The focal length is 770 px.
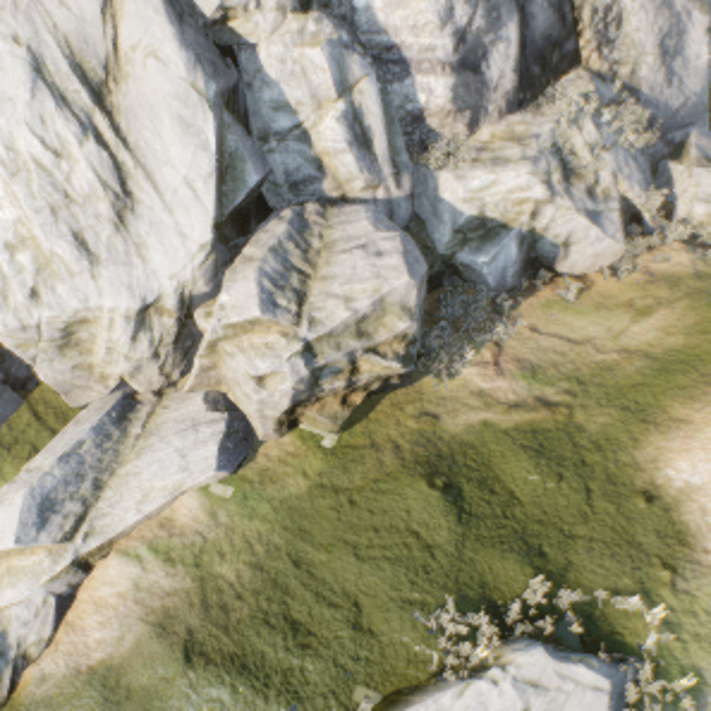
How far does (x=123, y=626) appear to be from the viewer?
10721 millimetres

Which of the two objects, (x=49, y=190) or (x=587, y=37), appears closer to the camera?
(x=49, y=190)

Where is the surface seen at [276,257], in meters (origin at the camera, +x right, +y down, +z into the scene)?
(-1.30, -1.47, 11.79)

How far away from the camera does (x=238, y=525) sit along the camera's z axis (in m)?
11.6

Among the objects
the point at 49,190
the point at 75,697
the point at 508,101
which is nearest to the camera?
the point at 75,697

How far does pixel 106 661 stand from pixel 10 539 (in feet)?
7.94

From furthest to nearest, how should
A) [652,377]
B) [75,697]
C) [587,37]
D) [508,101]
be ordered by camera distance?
[587,37], [508,101], [652,377], [75,697]

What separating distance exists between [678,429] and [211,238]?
7533mm

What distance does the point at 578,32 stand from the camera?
1559 cm

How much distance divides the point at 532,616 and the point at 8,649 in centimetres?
767

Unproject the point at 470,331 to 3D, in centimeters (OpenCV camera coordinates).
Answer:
(181, -35, 1343)

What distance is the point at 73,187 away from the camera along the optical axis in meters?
11.6

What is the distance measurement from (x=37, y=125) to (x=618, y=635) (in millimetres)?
11065

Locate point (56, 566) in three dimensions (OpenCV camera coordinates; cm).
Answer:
(-472, 331, 1123)

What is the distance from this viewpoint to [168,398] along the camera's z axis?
42.7ft

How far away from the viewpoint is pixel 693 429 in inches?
472

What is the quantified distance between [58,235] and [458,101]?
286 inches

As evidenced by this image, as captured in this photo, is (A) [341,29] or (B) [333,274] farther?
(A) [341,29]

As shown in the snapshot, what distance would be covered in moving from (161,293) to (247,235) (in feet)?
6.52

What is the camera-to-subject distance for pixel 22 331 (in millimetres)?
11626

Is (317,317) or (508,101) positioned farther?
(508,101)

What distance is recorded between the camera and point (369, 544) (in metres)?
11.2

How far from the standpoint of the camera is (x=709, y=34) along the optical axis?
16.5m
